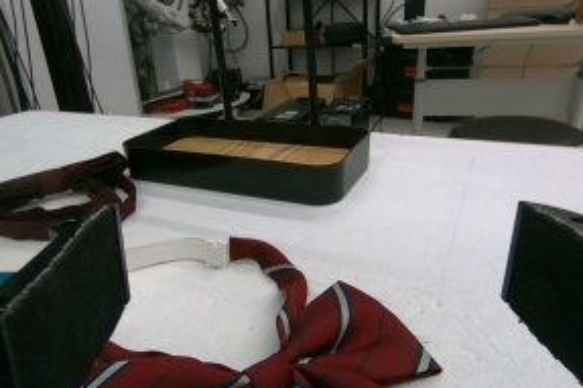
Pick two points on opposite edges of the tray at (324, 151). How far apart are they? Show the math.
Actual span ≈ 20.0 cm
Edges: (124, 152), (367, 168)
Apparent span = √((367 - 124)² + (168 - 152)²) = 244 px
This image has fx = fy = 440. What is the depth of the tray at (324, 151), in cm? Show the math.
Depth = focal length × actual span / apparent span = 440 × 20.0 / 244 = 36.1 cm
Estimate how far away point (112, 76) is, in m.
2.487
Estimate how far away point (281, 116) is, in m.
1.671
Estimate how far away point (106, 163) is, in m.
0.352
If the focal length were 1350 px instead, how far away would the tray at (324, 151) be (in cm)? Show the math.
Depth = focal length × actual span / apparent span = 1350 × 20.0 / 244 = 110.7 cm
